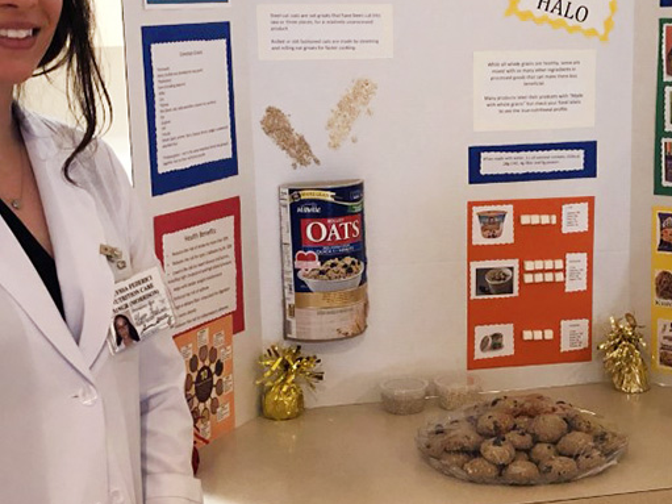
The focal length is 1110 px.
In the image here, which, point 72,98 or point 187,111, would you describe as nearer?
point 72,98

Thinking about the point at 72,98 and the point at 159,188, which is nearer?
the point at 72,98

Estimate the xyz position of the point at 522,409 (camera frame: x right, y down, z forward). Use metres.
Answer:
(0.29, 0.24, 1.69)

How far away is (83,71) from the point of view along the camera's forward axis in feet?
4.11

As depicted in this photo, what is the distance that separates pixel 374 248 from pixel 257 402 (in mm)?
321

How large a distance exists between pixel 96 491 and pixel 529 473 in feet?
2.08

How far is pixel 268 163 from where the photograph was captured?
5.97 ft

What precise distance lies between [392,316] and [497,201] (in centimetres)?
26

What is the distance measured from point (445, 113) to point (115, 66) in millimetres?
2615

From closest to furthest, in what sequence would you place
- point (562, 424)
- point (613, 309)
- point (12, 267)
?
point (12, 267)
point (562, 424)
point (613, 309)

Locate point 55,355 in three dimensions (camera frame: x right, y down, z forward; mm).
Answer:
(-276, 103, 1153)

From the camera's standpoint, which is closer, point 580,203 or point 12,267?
point 12,267

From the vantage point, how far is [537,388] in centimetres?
194

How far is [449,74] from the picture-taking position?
5.95ft

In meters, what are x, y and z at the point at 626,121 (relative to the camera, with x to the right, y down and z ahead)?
(0.50, -0.22, 1.86)

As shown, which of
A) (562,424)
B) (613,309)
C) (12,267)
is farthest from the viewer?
(613,309)

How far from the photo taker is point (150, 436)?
1328 millimetres

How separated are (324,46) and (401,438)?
25.0 inches

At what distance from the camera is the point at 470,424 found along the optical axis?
169 cm

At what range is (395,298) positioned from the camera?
189 cm

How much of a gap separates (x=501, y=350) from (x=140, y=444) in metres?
0.79

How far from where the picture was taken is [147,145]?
1.62 metres

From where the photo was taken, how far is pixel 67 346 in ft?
3.79
